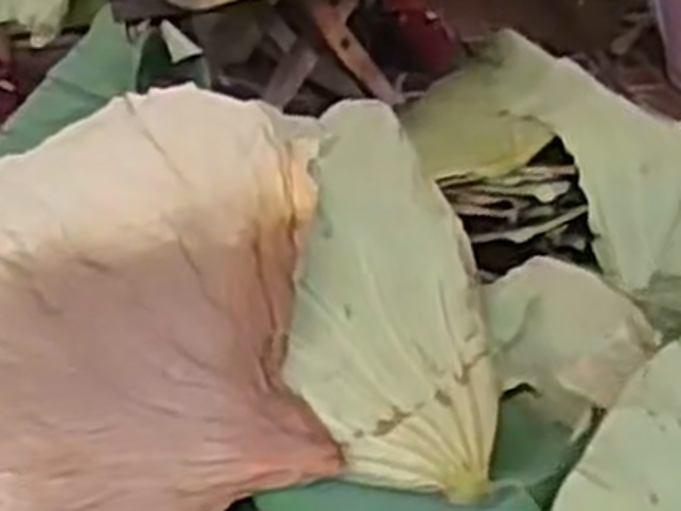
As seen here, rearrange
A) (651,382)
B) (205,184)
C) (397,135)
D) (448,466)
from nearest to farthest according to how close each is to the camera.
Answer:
(651,382) < (448,466) < (205,184) < (397,135)

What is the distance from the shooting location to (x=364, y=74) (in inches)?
51.33

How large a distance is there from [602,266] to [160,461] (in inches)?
15.81

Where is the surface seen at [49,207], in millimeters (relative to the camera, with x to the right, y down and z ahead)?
(-183, -30, 783)

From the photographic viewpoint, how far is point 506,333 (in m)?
0.81

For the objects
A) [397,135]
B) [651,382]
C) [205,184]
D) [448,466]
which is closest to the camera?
[651,382]

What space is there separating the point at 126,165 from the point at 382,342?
0.20 meters

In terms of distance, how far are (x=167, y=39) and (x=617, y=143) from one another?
0.34m

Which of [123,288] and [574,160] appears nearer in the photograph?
[123,288]

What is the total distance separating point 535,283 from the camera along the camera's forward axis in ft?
2.74

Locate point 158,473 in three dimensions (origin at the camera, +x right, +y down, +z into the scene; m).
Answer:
(-0.095, 0.114, 0.658)

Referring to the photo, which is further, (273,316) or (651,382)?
(273,316)

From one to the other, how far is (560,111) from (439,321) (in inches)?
10.72

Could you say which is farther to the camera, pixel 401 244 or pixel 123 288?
pixel 401 244

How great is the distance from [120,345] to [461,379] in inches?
7.94

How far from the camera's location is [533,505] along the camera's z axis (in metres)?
0.62

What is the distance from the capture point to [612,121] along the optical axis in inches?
37.41

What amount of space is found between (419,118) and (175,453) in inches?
21.34

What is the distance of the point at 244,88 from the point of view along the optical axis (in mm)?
1469

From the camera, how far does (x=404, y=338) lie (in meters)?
0.77

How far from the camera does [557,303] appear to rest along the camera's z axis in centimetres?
83.7

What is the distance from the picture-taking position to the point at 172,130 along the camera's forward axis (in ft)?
2.68

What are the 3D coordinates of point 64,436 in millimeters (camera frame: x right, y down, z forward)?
(-147, 96, 665)
